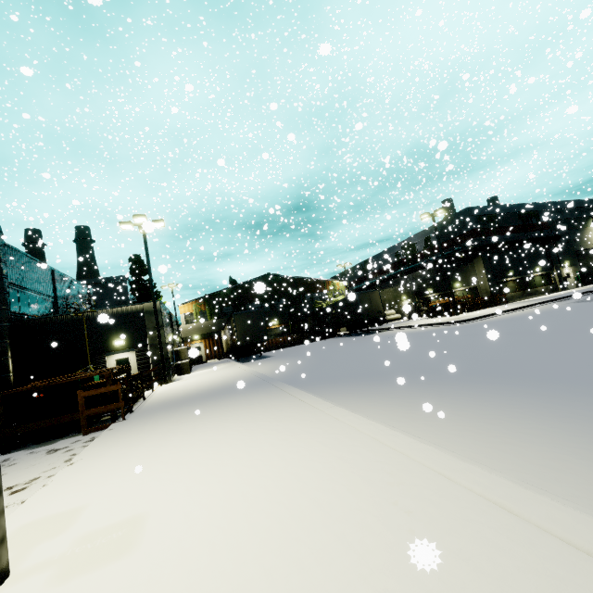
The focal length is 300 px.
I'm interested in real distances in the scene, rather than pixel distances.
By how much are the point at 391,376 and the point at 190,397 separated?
7.22 meters

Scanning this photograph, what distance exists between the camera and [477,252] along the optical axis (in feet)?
104

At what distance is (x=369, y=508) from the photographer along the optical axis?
279cm

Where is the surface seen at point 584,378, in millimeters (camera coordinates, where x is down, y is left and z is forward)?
(1620, -5685, 5859)

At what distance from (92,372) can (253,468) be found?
319 inches

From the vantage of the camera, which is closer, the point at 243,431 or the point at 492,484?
the point at 492,484

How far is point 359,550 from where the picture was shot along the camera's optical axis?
2318mm

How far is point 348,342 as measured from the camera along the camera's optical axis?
2464 centimetres

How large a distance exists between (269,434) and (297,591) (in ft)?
11.1

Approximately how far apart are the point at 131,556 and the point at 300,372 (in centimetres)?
1095

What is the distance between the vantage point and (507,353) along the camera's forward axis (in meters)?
9.32

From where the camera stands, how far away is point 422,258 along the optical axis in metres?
39.6

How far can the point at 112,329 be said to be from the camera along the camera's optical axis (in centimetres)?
1728

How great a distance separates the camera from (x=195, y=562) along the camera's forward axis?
99.7 inches

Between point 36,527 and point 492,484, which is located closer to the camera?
point 492,484

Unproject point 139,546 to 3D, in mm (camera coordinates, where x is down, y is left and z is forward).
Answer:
(2446, 1538, 2904)

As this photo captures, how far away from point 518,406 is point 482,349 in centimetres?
627

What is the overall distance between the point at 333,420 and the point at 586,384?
4.79 m

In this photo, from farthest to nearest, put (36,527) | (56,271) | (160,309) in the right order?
(56,271)
(160,309)
(36,527)

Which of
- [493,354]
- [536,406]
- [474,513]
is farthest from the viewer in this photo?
[493,354]

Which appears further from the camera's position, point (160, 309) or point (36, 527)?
point (160, 309)

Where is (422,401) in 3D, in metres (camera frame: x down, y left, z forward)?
(2.24, -2.70, 6.33)

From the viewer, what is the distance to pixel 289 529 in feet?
9.00
